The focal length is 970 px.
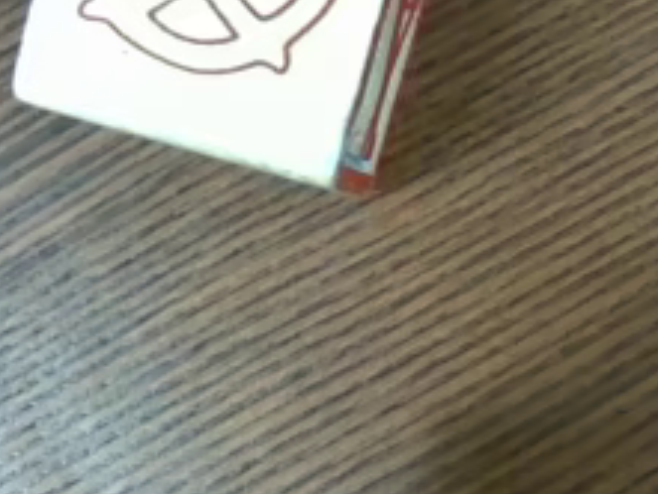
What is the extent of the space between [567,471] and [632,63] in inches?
2.00

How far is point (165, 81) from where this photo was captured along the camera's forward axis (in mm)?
91

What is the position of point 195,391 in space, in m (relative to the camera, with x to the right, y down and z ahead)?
(-0.016, 0.018, 0.124)

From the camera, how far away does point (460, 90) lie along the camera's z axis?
11.7cm

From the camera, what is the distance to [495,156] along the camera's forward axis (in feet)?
0.382

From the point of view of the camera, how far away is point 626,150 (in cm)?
11.4

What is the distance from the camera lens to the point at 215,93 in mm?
90

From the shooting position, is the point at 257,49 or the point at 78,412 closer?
the point at 257,49

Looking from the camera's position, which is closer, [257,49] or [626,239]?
[257,49]

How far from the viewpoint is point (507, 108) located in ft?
0.381

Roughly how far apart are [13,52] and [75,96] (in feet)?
0.128

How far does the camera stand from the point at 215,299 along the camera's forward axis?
4.84 inches

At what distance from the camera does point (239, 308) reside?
12.2cm

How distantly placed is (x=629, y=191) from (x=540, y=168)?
0.037 ft

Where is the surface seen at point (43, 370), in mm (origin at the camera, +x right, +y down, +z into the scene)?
(-34, 15, 127)

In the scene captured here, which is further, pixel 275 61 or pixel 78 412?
pixel 78 412

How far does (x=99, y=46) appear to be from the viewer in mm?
92

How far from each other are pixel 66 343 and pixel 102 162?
23 millimetres

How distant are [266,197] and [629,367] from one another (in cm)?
4.9

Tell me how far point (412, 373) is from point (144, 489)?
0.118 feet

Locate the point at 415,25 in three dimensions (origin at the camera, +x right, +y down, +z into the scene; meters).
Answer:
(0.010, -0.026, 0.113)
